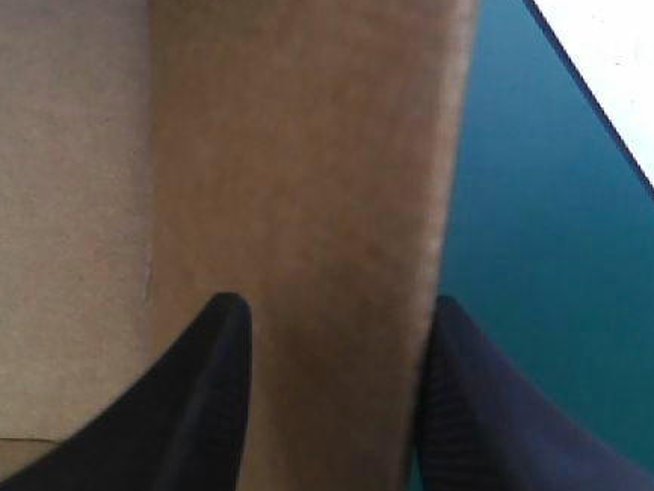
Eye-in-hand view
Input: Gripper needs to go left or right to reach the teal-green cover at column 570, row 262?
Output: Right
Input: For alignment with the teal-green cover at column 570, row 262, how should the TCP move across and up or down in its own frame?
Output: Right by 7.7 centimeters / down by 4.5 centimeters
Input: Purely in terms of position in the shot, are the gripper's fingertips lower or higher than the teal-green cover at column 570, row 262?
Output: Lower
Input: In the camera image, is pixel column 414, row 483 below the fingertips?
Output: Yes
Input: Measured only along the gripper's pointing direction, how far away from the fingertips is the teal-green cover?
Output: 11.0 centimeters
